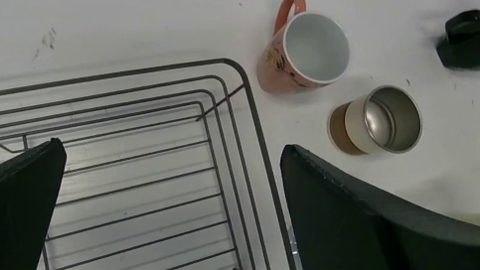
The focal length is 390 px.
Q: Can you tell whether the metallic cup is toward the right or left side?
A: right
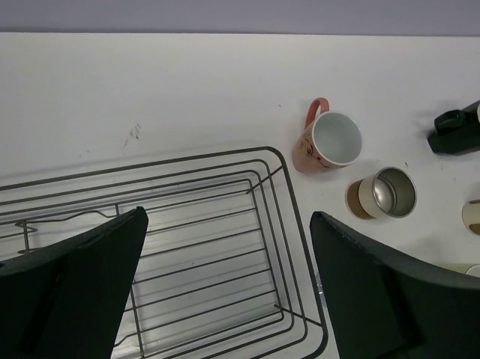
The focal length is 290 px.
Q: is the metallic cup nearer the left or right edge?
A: right
